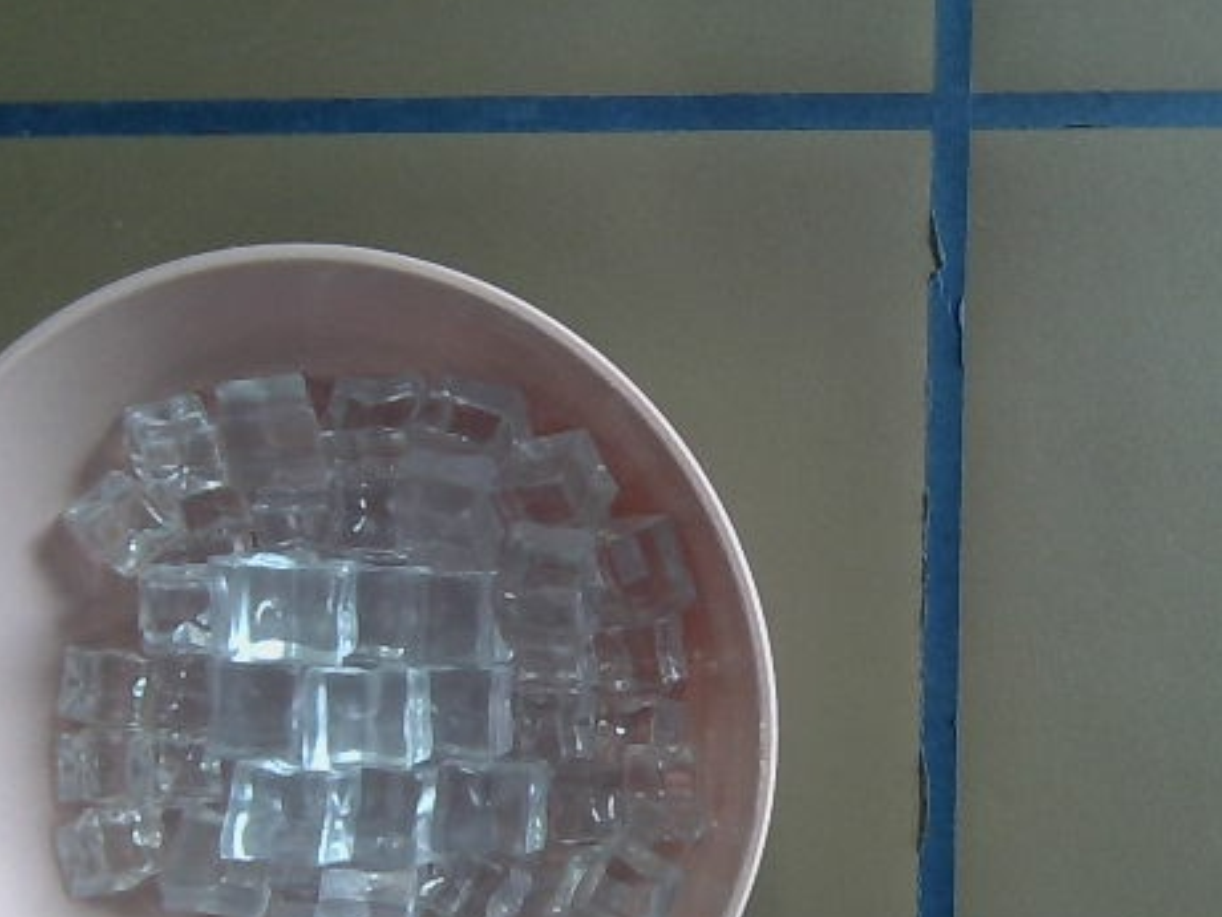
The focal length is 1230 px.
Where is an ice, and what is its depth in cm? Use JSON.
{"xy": [110, 846], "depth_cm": 30.9}
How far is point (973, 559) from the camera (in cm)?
34.5
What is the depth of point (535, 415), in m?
0.31
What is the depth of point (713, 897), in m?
0.27
